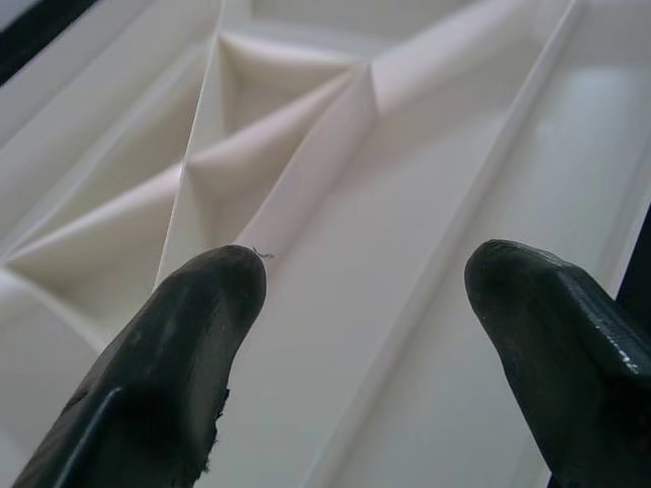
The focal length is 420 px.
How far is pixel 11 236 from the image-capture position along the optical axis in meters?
0.211

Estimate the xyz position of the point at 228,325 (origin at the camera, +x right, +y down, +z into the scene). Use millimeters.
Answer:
(-19, 16, 79)

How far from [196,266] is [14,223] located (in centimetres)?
19.6

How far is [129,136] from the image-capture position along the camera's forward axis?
0.232 m

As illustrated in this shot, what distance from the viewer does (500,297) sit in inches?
3.36

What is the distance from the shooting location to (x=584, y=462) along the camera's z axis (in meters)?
0.064

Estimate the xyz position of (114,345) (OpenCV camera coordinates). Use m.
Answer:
(-0.032, 0.015, 0.061)

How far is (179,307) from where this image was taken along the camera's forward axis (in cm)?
6.5

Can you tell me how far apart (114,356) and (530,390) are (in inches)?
2.85

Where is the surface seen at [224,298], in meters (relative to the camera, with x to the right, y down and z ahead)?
(-0.019, 0.010, 0.076)

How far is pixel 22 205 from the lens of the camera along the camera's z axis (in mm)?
219

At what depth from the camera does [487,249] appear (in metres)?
0.090

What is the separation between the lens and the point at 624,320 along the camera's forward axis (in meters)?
0.062

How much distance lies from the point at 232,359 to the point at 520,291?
0.193 feet

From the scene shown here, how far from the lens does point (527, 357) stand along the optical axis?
79mm
